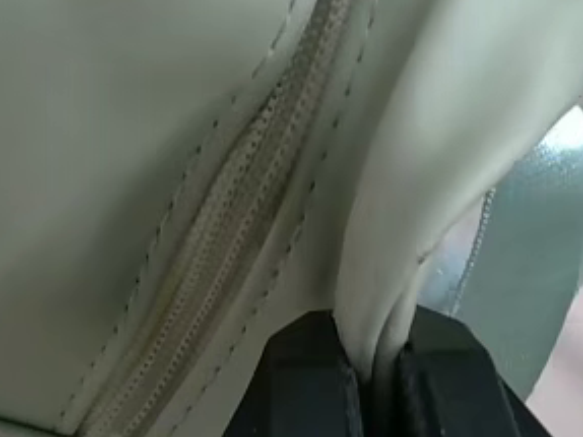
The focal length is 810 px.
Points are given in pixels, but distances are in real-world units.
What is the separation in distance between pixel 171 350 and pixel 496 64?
53 mm

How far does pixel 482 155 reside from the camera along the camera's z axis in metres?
0.085

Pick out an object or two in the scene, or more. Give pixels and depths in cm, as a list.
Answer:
- zipper (236, 198): 9.8 cm

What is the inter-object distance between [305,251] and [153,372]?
0.089 ft

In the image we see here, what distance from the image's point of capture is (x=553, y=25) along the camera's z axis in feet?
0.304

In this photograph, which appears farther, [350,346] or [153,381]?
[153,381]

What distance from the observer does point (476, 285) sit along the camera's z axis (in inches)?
4.58

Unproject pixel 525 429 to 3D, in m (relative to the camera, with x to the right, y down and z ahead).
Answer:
(0.020, 0.018, 0.067)

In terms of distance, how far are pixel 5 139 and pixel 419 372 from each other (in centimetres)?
5.7

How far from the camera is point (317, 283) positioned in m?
0.096

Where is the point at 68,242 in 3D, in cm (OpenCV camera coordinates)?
(-2.8, 0.3, 10.0)

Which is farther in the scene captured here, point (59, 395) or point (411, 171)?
point (59, 395)

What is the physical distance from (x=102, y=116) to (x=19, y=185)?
0.045 ft

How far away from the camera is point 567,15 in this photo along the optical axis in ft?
0.310

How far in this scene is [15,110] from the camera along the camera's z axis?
96 millimetres

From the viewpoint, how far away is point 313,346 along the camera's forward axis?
0.266ft

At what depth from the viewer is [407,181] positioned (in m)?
0.083
